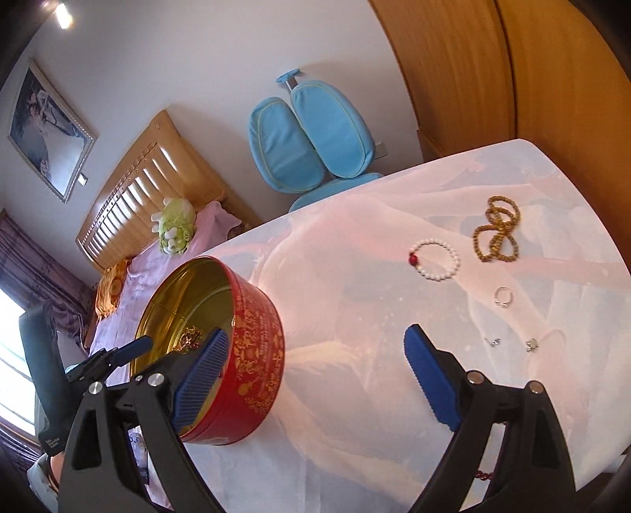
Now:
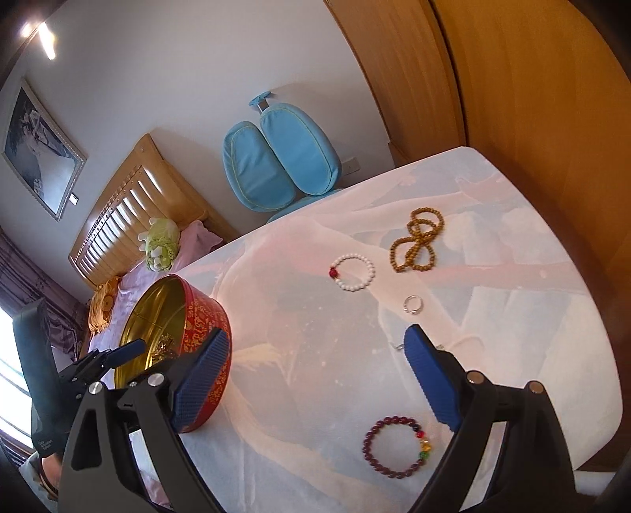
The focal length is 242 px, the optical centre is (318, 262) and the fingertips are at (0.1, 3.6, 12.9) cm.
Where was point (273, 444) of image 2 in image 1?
[346, 459]
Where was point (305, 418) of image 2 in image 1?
[389, 427]
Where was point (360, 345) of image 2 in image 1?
[452, 341]
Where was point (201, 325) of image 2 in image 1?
[252, 320]
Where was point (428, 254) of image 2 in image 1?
[511, 245]
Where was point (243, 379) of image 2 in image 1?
[303, 384]
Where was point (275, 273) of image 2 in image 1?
[336, 257]
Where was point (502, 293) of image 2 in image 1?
[576, 288]
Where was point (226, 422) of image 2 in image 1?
[280, 434]
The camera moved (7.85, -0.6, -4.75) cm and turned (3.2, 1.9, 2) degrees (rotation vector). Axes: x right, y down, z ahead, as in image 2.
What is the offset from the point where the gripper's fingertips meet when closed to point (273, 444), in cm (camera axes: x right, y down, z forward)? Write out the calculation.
Same point in image 1: (346, 459)
Lens distortion: too large to triangulate
Depth ≈ 21.1 cm
Right of the camera ≈ -5.1 cm
Down from the camera ≈ 20.4 cm
From the fingertips = (right, down, depth) - fingertips = (-5.1, 20.4, 21.1) - (0.1, 3.6, 12.9) = (-5.2, 16.8, 8.2) cm
Would the fingertips close on that exact spot? no
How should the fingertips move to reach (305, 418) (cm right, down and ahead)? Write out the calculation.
Same point in image 1: (389, 427)
Lens distortion: too large to triangulate
Depth ≈ 21.7 cm
Right of the camera ≈ -1.4 cm
Down from the camera ≈ 16.5 cm
From the fingertips = (right, down, depth) - fingertips = (-1.4, 16.5, 21.7) - (0.1, 3.6, 12.9) = (-1.5, 12.9, 8.8) cm
Would the fingertips close on that exact spot? no
